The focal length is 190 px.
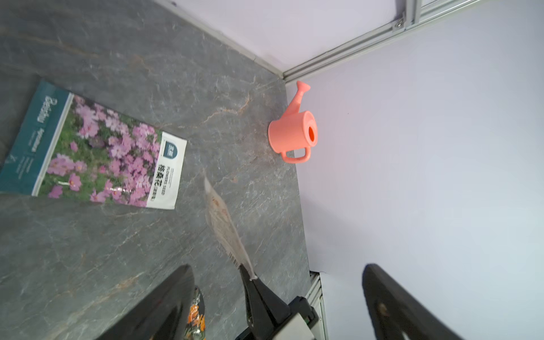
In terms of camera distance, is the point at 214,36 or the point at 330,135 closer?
the point at 214,36

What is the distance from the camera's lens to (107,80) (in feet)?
0.845

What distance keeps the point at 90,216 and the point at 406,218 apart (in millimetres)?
728

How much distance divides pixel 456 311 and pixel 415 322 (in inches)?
30.04

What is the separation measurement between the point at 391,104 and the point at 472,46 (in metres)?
0.202

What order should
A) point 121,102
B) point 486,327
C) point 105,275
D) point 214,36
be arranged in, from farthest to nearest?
point 486,327
point 214,36
point 121,102
point 105,275

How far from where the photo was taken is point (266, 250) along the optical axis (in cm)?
49.8

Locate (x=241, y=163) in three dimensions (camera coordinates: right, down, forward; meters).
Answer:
(-0.078, -0.009, 0.457)

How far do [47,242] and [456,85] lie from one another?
32.28 inches

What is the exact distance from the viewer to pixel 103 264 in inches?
9.26

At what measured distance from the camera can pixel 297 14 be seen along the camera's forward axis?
44.6cm

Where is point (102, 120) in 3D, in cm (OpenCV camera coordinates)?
(-22.0, -5.7, 24.5)

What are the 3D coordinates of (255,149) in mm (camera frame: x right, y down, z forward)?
(-49, -45, 509)

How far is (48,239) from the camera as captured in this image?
0.202m

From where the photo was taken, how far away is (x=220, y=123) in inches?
16.46

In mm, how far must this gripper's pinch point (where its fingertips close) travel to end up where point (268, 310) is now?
147

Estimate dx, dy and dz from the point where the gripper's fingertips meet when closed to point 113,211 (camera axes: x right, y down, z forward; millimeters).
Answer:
(-210, 3, 154)

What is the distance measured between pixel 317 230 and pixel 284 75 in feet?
1.847

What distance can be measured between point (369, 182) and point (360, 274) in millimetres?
313

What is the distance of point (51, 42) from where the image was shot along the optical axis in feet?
0.715

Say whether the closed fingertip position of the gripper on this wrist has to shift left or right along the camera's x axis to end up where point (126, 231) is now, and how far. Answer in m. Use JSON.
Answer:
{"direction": "left", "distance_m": 0.200}

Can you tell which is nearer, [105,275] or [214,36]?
[105,275]

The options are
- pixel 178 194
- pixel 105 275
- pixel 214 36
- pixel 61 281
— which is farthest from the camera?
pixel 214 36

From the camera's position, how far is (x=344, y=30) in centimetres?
53.8

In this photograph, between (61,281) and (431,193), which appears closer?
(61,281)

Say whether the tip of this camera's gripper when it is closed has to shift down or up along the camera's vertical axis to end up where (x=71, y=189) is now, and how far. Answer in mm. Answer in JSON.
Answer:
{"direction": "up", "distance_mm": 27}

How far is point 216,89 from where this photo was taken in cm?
41.8
